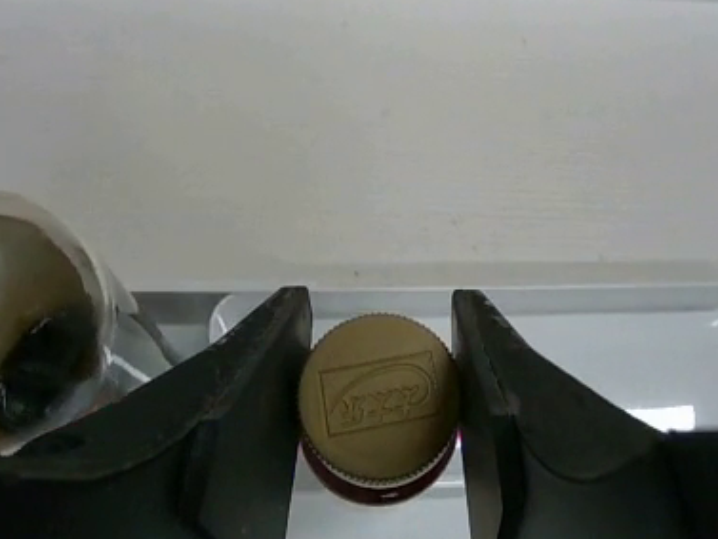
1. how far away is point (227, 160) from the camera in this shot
About 37.1 cm.
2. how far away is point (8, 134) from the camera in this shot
About 36.9 cm.
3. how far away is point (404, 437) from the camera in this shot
About 12.4 cm.
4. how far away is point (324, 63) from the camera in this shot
About 39.3 cm.
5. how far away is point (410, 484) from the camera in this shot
About 12.6 cm.
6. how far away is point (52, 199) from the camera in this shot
About 36.0 cm.
